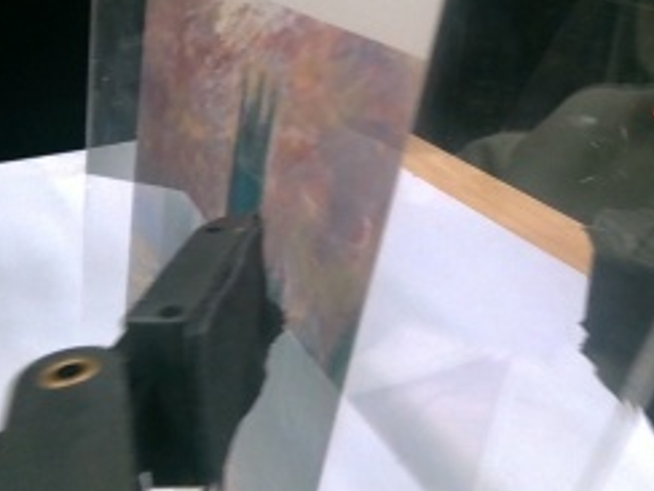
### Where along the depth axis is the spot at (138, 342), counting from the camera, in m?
0.070 meters

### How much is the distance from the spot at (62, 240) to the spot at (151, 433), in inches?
16.0 inches

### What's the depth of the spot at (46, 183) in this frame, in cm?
50.8 centimeters

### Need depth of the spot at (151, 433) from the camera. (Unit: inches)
2.9 inches

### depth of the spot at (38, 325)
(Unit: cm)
36.2 centimeters

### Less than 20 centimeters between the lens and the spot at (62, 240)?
no

